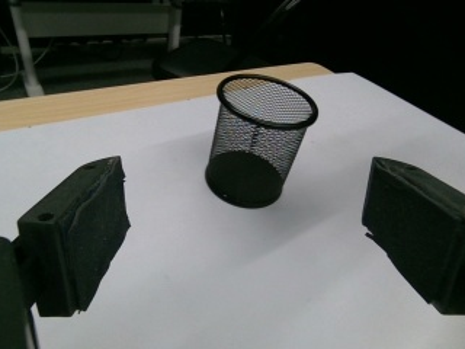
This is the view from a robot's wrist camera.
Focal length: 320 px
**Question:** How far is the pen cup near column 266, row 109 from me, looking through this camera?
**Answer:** Approx. 315 mm

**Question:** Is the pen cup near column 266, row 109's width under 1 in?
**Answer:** No

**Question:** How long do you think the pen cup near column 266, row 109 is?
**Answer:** Approx. 126 mm

